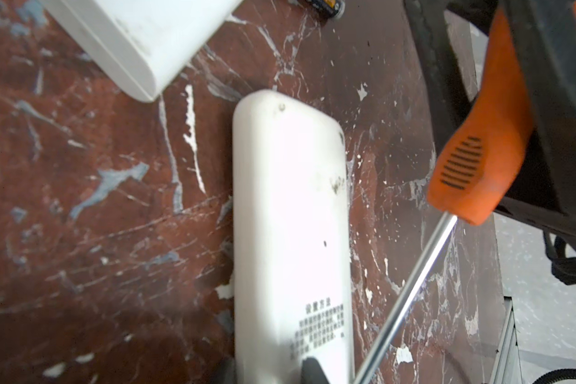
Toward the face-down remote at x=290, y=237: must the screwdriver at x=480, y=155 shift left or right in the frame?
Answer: Left
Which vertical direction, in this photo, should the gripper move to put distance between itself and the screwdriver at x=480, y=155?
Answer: Down
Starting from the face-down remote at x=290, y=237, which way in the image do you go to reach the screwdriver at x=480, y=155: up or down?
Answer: Up
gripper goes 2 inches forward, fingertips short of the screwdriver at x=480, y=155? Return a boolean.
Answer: False
